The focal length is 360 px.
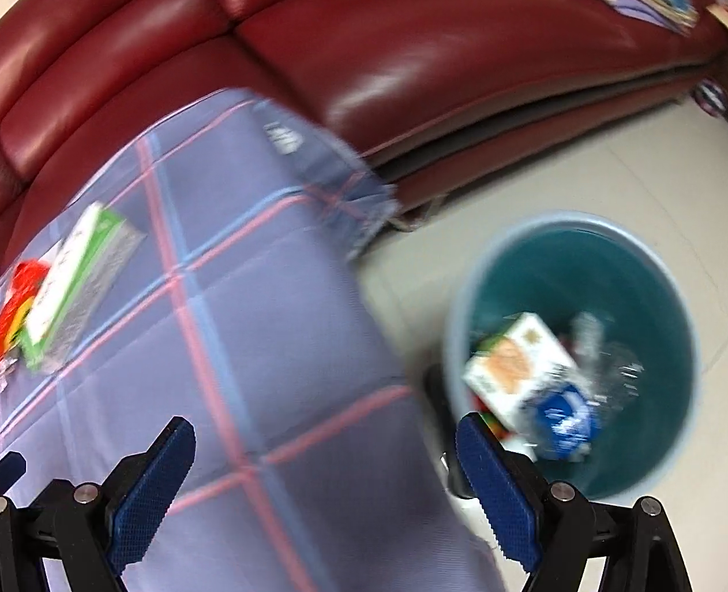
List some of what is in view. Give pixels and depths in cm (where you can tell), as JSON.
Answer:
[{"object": "blue checked cloth", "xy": [239, 390], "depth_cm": 19.5}, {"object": "teal bin", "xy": [665, 321]}, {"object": "crushed bottle", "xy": [579, 390], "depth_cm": 26.1}, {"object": "dark red leather sofa", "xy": [389, 56], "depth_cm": 41.8}, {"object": "red wrapper", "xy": [0, 328]}, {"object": "carton", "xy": [518, 365], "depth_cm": 32.2}]

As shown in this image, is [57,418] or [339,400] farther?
[57,418]

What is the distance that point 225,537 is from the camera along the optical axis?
160 mm

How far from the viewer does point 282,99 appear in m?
0.42

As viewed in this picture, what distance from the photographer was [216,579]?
5.85 inches

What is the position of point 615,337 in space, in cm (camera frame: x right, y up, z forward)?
(27.6, -3.8, 31.3)

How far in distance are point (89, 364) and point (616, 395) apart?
0.47 metres

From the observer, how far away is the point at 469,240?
0.75 metres

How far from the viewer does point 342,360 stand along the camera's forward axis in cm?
19.1

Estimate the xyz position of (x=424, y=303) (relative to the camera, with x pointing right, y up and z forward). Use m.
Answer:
(0.122, -0.014, 0.711)

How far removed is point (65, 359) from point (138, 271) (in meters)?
0.11

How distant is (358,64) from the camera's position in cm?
42.1

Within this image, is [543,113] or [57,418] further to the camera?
[543,113]

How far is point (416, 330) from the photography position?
691 millimetres

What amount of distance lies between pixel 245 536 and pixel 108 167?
420 millimetres

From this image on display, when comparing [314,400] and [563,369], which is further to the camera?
[563,369]

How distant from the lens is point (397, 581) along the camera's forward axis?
0.14m

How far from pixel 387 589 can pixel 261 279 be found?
200mm
